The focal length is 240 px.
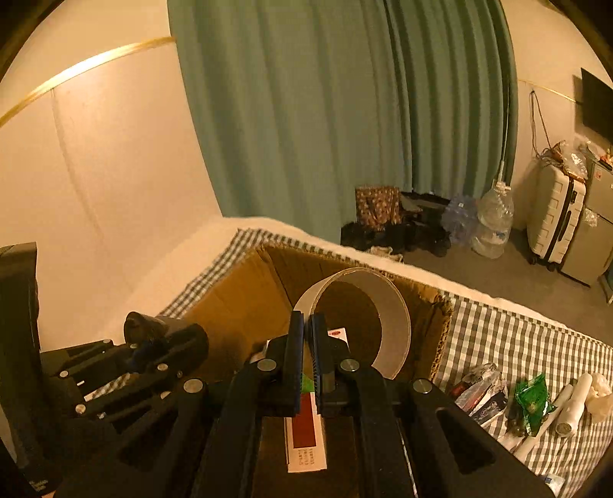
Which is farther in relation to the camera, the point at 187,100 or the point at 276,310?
the point at 187,100

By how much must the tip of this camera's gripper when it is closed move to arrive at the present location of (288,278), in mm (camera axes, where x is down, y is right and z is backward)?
(-11, -23, -163)

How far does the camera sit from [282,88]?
669 mm

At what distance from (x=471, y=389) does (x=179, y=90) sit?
0.763 meters

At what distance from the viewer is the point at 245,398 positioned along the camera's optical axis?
61 millimetres

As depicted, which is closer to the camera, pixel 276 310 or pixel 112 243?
pixel 276 310

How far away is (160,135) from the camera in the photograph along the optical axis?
41.2 cm

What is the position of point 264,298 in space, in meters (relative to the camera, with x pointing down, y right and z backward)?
(0.051, -0.053, -0.296)

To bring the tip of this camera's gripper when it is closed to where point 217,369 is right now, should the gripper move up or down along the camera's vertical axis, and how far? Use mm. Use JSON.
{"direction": "down", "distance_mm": 96}

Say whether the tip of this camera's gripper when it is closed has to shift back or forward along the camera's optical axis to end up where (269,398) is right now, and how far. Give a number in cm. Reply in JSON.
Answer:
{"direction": "back", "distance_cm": 6.2}

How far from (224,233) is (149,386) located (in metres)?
0.489

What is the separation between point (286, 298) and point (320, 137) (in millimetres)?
818

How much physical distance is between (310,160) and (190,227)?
56.6 centimetres

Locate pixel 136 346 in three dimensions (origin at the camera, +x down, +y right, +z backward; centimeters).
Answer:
(6.0, -11.5, -12.1)

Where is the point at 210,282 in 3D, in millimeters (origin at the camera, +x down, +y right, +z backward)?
(49, -192, -446)

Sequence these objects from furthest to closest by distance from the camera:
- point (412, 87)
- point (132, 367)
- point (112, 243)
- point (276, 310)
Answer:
1. point (412, 87)
2. point (112, 243)
3. point (276, 310)
4. point (132, 367)

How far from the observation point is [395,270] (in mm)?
369

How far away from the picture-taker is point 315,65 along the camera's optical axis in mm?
733

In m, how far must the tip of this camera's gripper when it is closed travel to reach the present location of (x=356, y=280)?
0.050

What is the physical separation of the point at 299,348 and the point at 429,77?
76.41 inches

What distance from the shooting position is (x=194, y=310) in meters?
0.216

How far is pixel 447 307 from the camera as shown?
0.157 metres

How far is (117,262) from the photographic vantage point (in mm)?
423

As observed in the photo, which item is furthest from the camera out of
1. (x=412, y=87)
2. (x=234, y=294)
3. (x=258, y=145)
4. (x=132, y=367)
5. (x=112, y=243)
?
(x=412, y=87)

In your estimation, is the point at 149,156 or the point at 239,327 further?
the point at 149,156

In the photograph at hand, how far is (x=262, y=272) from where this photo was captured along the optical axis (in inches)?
11.06

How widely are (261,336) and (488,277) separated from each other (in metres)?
1.316
